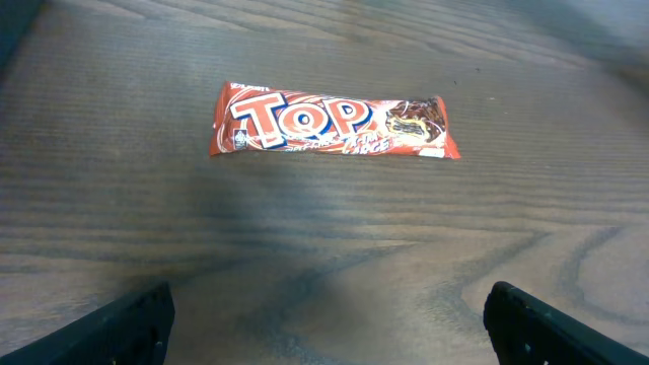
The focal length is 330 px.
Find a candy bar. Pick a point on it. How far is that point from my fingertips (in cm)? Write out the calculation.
Where the fingertips would meet: at (323, 299), depth ≈ 9.5 cm
Candy bar: at (330, 128), depth ≈ 21.8 cm
Forward = object depth − fingertip depth = 21.8 − 9.5 = 12.3 cm
Right of the fingertips ≈ 0.3 cm
Down from the fingertips ≈ -7.0 cm
Straight-line distance = √(forward² + right² + down²) = √(12.3² + 0.3² + (-7.0)²) = 14.2 cm
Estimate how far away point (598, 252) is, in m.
0.251
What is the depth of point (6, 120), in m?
0.181
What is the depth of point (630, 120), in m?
0.345
